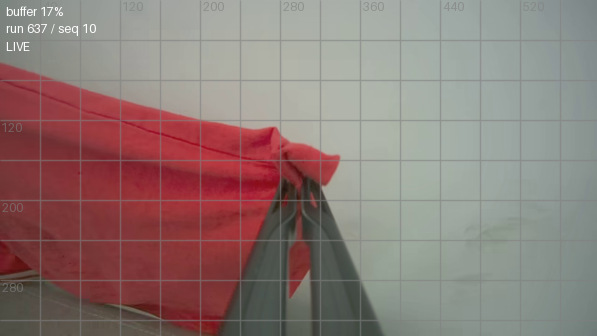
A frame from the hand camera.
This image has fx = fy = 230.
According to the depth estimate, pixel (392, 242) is 11.9 inches from the camera.
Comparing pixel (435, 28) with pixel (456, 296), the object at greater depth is pixel (456, 296).
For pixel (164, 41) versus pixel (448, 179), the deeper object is pixel (448, 179).
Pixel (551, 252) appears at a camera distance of 11.3 inches.
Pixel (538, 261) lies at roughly 11.7 inches from the camera.
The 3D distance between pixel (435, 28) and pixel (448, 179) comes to 6.2 inches.
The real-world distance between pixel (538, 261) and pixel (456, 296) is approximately 4.7 inches.
